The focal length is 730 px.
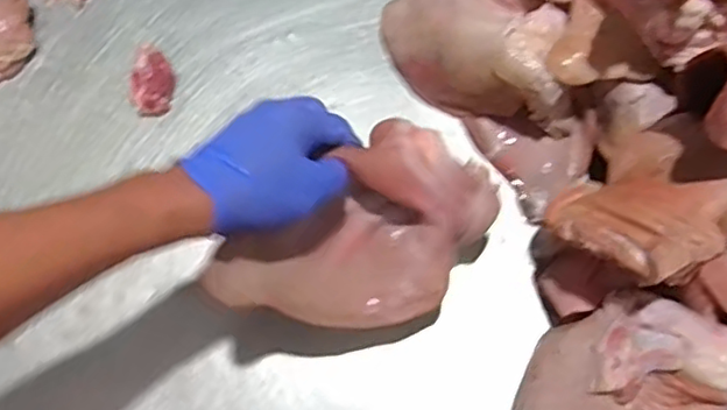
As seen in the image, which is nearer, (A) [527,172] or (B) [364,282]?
(B) [364,282]

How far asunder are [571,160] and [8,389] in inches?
19.77

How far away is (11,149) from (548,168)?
47.1cm

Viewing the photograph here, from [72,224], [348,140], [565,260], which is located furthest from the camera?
[565,260]

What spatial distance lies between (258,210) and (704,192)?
0.937 ft

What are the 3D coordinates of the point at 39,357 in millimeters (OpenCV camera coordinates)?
(-265, 124, 596)

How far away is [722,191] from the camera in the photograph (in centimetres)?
47.0

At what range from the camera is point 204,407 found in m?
0.578

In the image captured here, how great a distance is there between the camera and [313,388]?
580mm

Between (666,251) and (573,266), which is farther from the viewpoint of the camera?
(573,266)

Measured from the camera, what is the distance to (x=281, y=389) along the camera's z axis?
0.580 metres

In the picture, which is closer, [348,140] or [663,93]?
[348,140]

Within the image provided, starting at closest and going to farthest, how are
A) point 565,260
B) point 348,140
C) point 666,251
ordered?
point 666,251 → point 348,140 → point 565,260

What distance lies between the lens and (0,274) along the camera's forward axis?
36.1 centimetres

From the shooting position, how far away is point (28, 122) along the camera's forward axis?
65.8 cm

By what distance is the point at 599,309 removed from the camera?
53.0cm

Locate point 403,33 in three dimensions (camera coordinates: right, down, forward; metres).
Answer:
(0.035, -0.151, 0.639)

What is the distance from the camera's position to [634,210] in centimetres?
48.9

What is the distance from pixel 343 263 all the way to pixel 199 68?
0.843 feet

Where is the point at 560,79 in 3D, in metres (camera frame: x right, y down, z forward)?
(0.156, -0.099, 0.576)

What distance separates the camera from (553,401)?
1.704ft

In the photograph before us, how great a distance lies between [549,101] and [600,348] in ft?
0.655

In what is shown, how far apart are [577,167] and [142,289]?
1.245ft
